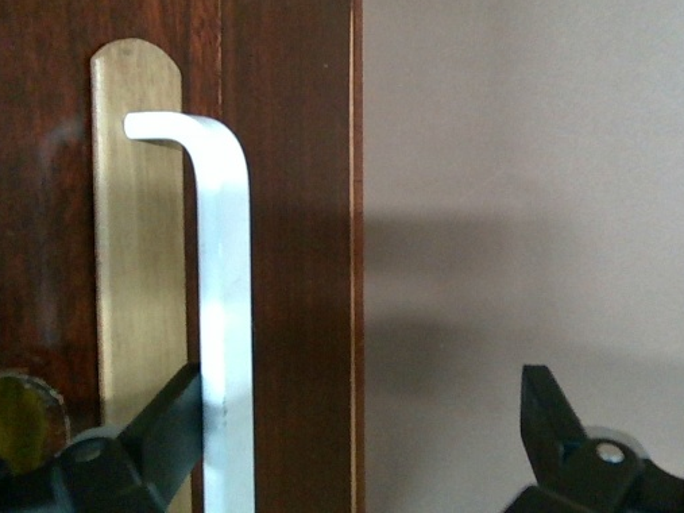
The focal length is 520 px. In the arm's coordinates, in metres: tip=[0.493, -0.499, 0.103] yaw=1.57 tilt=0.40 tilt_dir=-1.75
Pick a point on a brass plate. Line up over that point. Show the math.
Brass plate: at (132, 243)
Spot straight below the gripper: (468, 309)
Error right in the image ≈ -0.055 m
Error up in the image ≈ 0.050 m
Image right, in the arm's axes = (cos(yaw), sin(yaw)) = (cos(1.57), sin(1.57)) = (0.001, 1.000)
Image up, in the arm's axes = (-sin(yaw), cos(yaw)) = (-1.000, 0.001)
Move = error right × image right + error up × image up = -0.055 × (0.001, 1.000) + 0.050 × (-1.000, 0.001) = (-0.050, -0.055) m
Target = tip + move = (0.493, -0.499) + (-0.050, -0.055) = (0.443, -0.554) m
Distance to move = √((-0.050)² + (-0.055)²) = 0.074 m
Lined up already (within 0.02 m)? 0.074 ≥ 0.02, so no
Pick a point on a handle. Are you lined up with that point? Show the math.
Handle: at (225, 312)
Spot straight below the gripper: (468, 309)
Error right in the image ≈ -0.021 m
Error up in the image ≈ 0.033 m
Image right, in the arm's axes = (cos(yaw), sin(yaw)) = (cos(1.57), sin(1.57)) = (0.001, 1.000)
Image up, in the arm's axes = (-sin(yaw), cos(yaw)) = (-1.000, 0.001)
Move = error right × image right + error up × image up = -0.021 × (0.001, 1.000) + 0.033 × (-1.000, 0.001) = (-0.033, -0.021) m
Target = tip + move = (0.493, -0.499) + (-0.033, -0.021) = (0.460, -0.520) m
Distance to move = √((-0.033)² + (-0.021)²) = 0.039 m
Lined up (within 0.02 m)? 0.039 ≥ 0.02, so no
